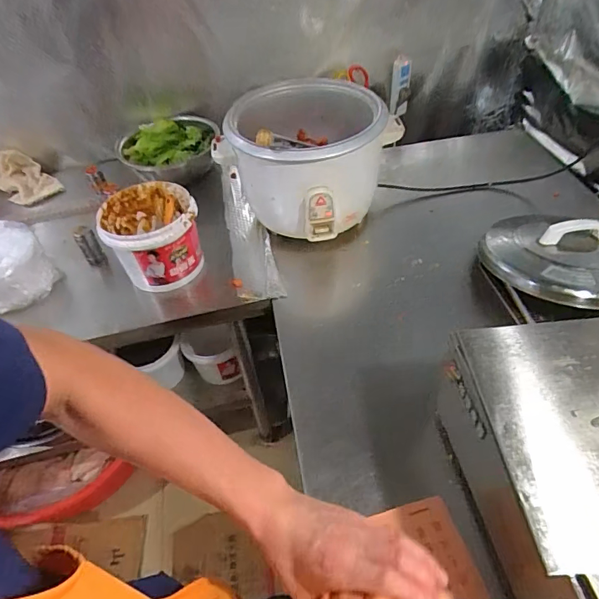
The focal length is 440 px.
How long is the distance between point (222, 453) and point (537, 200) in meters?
0.887

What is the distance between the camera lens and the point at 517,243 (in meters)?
0.866

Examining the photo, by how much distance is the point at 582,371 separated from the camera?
498mm

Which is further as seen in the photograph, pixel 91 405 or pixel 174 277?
pixel 174 277

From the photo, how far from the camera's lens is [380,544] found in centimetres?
38.0

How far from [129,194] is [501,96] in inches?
46.52

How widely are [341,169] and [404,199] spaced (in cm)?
29.0

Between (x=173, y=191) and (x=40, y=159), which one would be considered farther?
(x=40, y=159)

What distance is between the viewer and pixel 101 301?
37.62 inches

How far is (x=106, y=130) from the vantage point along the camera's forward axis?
4.117 ft

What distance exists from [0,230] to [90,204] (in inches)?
9.96

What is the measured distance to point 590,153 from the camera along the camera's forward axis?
3.726 ft

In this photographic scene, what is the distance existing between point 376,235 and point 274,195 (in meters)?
0.247

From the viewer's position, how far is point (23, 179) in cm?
120.7

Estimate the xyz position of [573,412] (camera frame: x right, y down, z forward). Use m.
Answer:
(0.292, 0.121, 0.469)

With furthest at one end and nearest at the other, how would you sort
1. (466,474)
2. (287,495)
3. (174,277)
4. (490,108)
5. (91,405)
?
(490,108) > (174,277) > (466,474) > (287,495) > (91,405)

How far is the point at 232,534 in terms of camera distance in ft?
4.205

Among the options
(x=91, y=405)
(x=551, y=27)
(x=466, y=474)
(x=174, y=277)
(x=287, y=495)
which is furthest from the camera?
(x=551, y=27)

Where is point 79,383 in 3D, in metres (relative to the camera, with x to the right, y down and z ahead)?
(-0.189, 0.073, 0.378)

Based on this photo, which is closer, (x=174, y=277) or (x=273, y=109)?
(x=174, y=277)

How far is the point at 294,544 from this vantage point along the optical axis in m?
0.391

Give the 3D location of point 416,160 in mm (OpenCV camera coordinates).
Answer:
(331, -395, 1251)

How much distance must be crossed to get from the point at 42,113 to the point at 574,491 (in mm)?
1425
